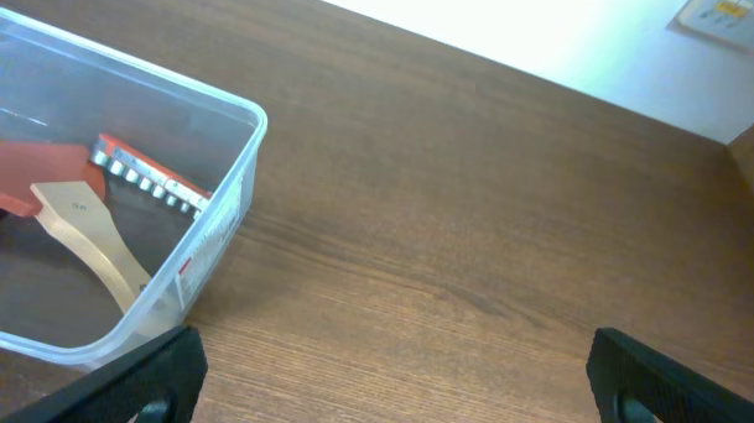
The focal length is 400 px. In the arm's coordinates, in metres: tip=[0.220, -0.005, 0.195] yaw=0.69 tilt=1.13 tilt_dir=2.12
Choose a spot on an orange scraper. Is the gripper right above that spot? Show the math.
Orange scraper: pixel (51, 181)
Spot straight below the gripper: below the picture
Error right in the picture ≈ -0.204 m
Error up in the picture ≈ 0.155 m
Picture right, in the arm's axes = (cos(yaw), sin(yaw)) = (cos(0.69), sin(0.69)) = (0.771, 0.637)
Picture up, in the arm's axes = (-sin(yaw), cos(yaw)) = (-0.637, 0.771)
Move = error right × picture right + error up × picture up = -0.204 × (0.771, 0.637) + 0.155 × (-0.637, 0.771) = (-0.256, -0.010) m
New position = tip + move = (0.220, -0.005) + (-0.256, -0.010) = (-0.036, -0.015) m
Distance to move = √((-0.256)² + (-0.010)²) = 0.256 m
Lined up (within 0.02 m)? 0.256 ≥ 0.02, so no
